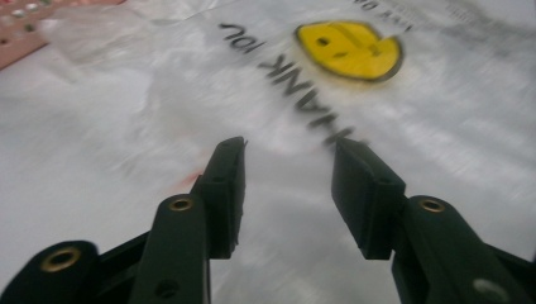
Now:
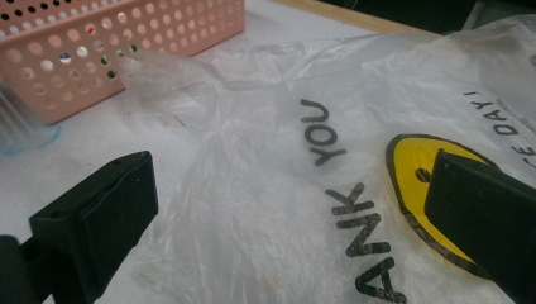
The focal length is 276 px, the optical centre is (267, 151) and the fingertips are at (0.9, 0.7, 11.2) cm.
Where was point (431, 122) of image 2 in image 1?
[320, 14]
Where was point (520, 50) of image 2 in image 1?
out of view
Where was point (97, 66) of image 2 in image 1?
[14, 20]
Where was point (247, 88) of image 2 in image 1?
[172, 22]
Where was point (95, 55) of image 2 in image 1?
[8, 8]
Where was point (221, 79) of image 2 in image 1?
[148, 19]
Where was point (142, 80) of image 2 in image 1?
[68, 36]
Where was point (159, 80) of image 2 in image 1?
[86, 34]
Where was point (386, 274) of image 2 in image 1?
[313, 99]
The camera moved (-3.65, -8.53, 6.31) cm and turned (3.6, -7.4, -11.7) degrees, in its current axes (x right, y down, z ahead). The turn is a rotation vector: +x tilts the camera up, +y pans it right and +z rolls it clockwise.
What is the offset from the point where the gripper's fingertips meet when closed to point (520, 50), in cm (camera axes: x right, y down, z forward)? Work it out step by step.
In image 1: out of view, so can't triangulate
Estimated depth: about 23.7 cm
Right of the camera: about 21.9 cm
Down from the camera: about -8.8 cm
Offset = (right, down, depth) - fingertips = (21.9, -8.8, 23.7) - (0.9, 0.7, 11.2) = (21.0, -9.5, 12.5) cm
Between the fingers? no
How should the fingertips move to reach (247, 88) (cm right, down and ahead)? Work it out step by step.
In image 1: (172, 22)
Lens distortion: small
With the camera's turn undone = (172, 22) rotated by (-3.6, 7.4, 11.7) degrees = (237, 34)
Parallax in y = 34 - 88 = -54 px
Pixels from centre = 34 - 151 = -117 px
Depth = (focal length * move down - pixels from centre * move ahead) / parallax = (276 * (-8.53) - (-117) * 6.31) / (-54) = (-2354.28 - (-738.27)) / (-54) = -1616.01 / (-54) = 29.9 cm
Right of the camera = (x - centre x) * depth / focal length = (247 - 267) * 29.9 / 276 = -2.2 cm
Down from the camera = (y - centre y) * depth / focal length = (88 - 151) * 29.9 / 276 = -6.8 cm
Offset = (right, down, depth) - fingertips = (-2.2, -6.8, 29.9) - (0.9, 0.7, 11.2) = (-3.1, -7.5, 18.7) cm
Between the fingers? no
